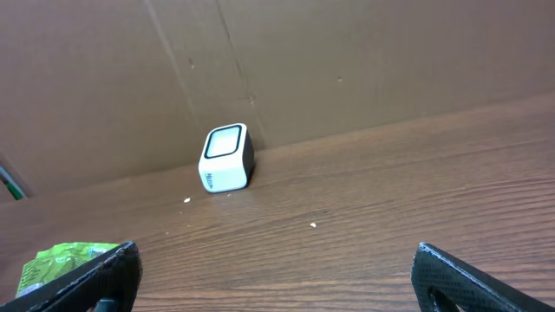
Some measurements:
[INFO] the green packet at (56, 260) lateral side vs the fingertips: left
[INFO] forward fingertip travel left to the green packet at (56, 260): 8.4 in
